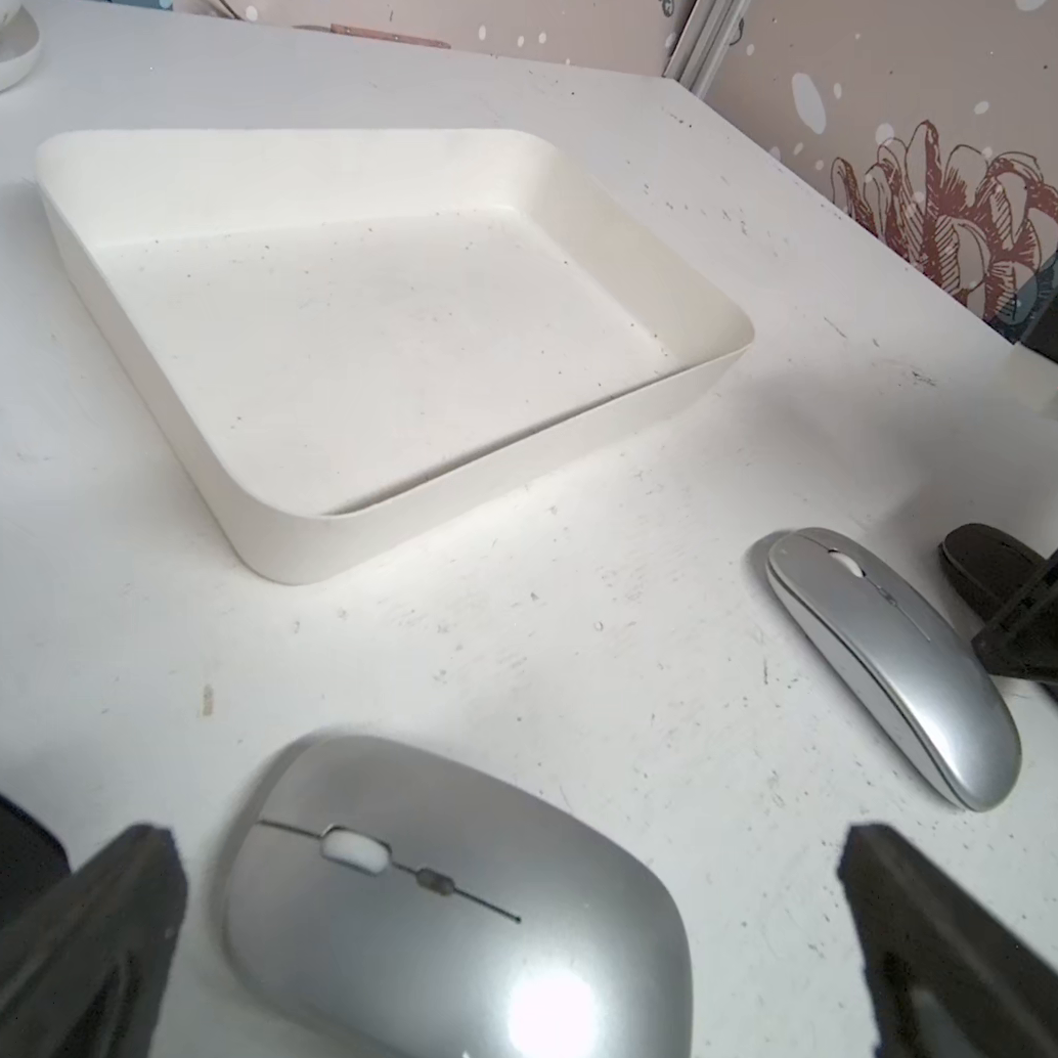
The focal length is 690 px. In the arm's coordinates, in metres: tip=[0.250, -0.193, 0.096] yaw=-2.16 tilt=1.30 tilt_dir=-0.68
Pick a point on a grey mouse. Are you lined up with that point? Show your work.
Grey mouse: pixel (441, 922)
Spot straight below the gripper: (405, 977)
Offset right in the picture ≈ 0.007 m
Offset up in the picture ≈ 0.009 m
Picture right, in the arm's axes = (cos(yaw), sin(yaw)) = (cos(-2.16), sin(-2.16)) = (-0.556, -0.831)
Picture up, in the arm's axes = (-sin(yaw), cos(yaw)) = (0.831, -0.556)
Move = offset right * picture right + offset up * picture up = 0.007 * (-0.556, -0.831) + 0.009 * (0.831, -0.556) = (0.004, -0.011) m
Goal = tip + move = (0.250, -0.193) + (0.004, -0.011) = (0.254, -0.204) m
Distance to move = sqrt(0.004^2 + (-0.011)^2) = 0.012 m
Lined up (within 0.02 m)? 0.012 < 0.02, so yes
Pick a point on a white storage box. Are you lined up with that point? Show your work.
White storage box: pixel (394, 316)
Spot straight below the gripper: (405, 977)
Offset right in the picture ≈ -0.029 m
Offset up in the picture ≈ 0.233 m
Picture right, in the arm's axes = (cos(yaw), sin(yaw)) = (cos(-2.16), sin(-2.16)) = (-0.556, -0.831)
Picture up, in the arm's axes = (-sin(yaw), cos(yaw)) = (0.831, -0.556)
Move = offset right * picture right + offset up * picture up = -0.029 * (-0.556, -0.831) + 0.233 * (0.831, -0.556) = (0.210, -0.105) m
Goal = tip + move = (0.250, -0.193) + (0.210, -0.105) = (0.460, -0.298) m
Distance to move = sqrt(0.210^2 + (-0.105)^2) = 0.235 m
Lined up (within 0.02 m)? 0.235 >= 0.02, so no
